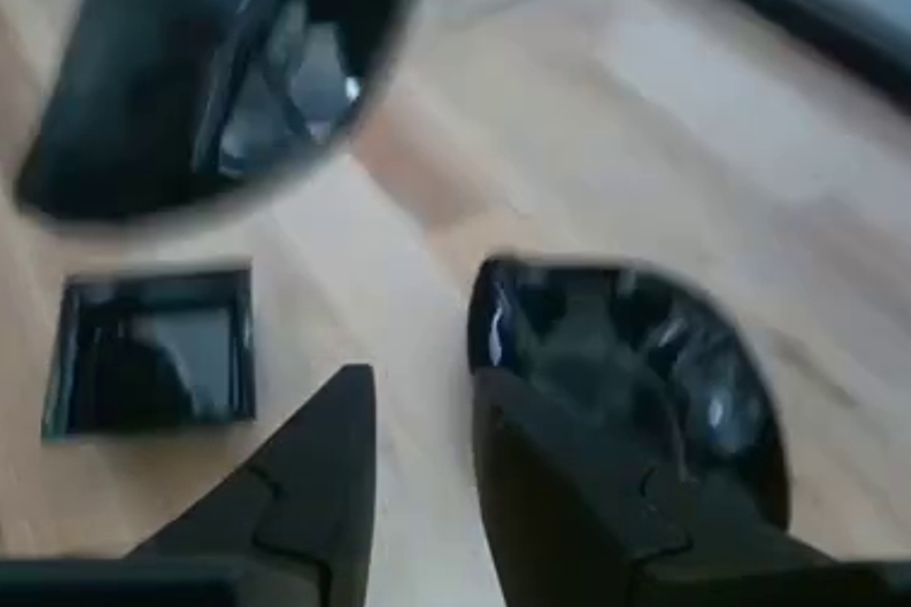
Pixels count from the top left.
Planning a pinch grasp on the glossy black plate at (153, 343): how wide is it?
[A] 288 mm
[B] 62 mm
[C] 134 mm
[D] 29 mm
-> B
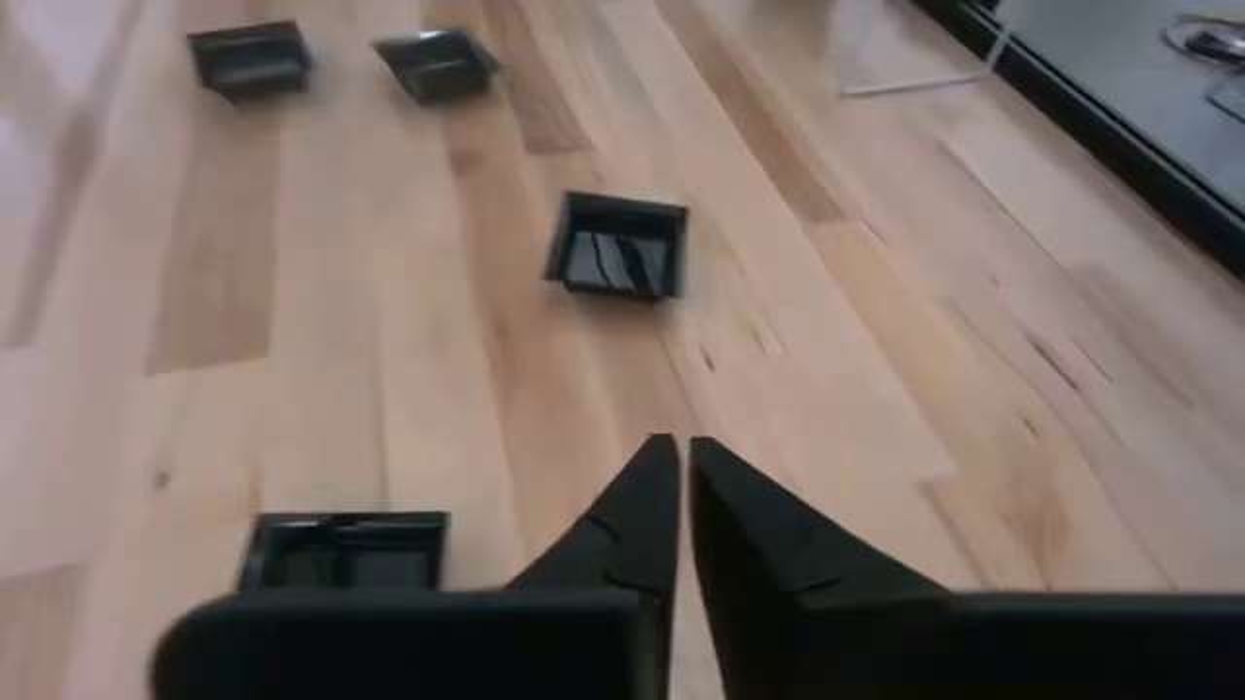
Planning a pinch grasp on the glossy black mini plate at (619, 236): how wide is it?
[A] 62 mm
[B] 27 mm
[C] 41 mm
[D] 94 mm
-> A
